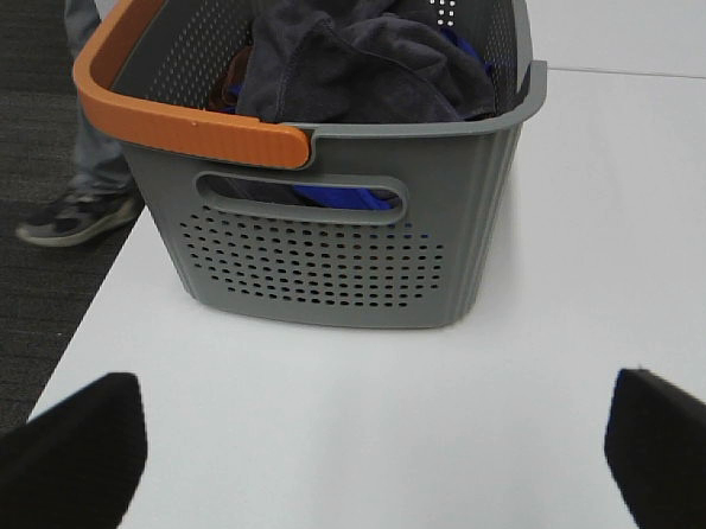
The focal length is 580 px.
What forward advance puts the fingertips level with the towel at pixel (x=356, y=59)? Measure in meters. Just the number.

0.362

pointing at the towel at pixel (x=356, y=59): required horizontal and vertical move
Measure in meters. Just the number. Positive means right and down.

(-0.010, -0.056)

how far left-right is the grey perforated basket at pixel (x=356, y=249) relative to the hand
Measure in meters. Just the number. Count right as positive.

-0.010

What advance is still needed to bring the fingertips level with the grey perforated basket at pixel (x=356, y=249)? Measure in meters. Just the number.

0.241

